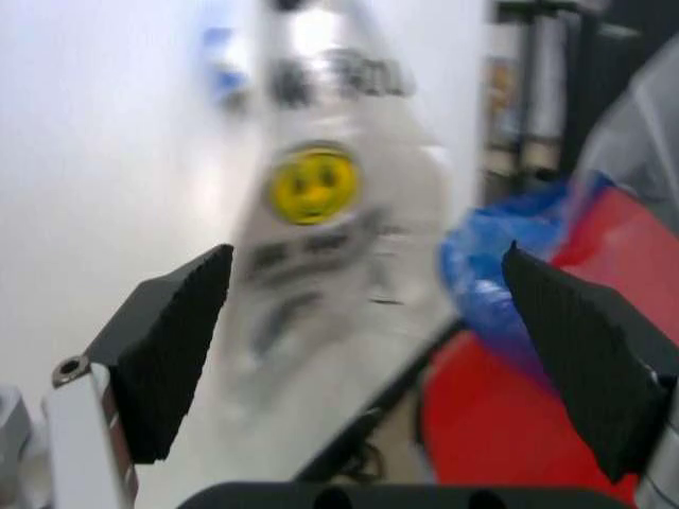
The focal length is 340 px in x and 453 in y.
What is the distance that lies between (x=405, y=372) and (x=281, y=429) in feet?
0.886

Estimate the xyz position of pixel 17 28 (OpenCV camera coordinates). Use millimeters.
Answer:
(-210, -112, 224)

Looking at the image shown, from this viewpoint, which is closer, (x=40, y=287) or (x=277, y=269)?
(x=40, y=287)

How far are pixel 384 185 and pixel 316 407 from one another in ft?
0.807

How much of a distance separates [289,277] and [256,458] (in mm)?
173

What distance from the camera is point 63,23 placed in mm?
238

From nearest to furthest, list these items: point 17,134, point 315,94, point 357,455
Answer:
point 17,134
point 315,94
point 357,455

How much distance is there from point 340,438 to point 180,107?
0.400m

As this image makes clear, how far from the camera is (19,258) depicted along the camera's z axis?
241 millimetres

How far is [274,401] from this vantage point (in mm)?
423

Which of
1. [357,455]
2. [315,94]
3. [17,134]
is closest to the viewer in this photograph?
[17,134]

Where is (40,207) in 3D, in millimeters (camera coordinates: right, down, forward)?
(-214, -26, 244)

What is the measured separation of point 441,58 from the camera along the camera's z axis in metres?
0.576

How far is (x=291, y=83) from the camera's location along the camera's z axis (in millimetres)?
369

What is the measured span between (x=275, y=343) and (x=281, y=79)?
219 mm

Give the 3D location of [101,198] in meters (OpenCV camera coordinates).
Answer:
(-0.187, -0.034, 0.269)

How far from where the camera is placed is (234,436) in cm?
39.1

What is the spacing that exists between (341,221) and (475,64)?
434mm

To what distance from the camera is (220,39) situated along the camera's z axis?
12.38 inches

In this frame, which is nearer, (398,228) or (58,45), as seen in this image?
(58,45)

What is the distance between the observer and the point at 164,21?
282mm

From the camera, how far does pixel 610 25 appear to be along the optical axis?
0.650 metres

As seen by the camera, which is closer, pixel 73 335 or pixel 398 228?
pixel 73 335
